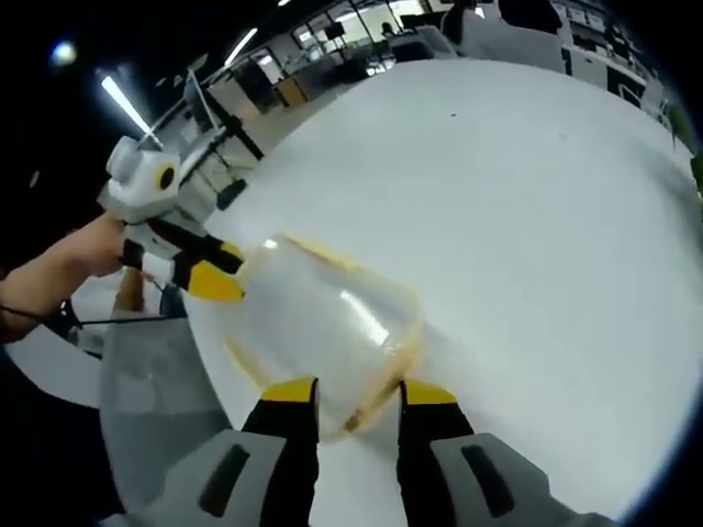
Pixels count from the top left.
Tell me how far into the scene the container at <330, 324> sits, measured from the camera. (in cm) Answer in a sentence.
The range from the camera to the container at <330, 324> is 21.8 centimetres.
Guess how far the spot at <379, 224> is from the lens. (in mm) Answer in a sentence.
The spot at <379, 224> sits 271 millimetres from the camera.
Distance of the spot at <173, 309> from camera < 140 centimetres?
Yes.
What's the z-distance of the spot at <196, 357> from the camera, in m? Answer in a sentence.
The spot at <196, 357> appears at a camera distance of 0.315 metres.
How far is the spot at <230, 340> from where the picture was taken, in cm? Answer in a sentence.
Along the camera's viewing axis, the spot at <230, 340> is 28.1 centimetres out.
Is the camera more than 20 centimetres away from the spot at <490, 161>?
Yes.
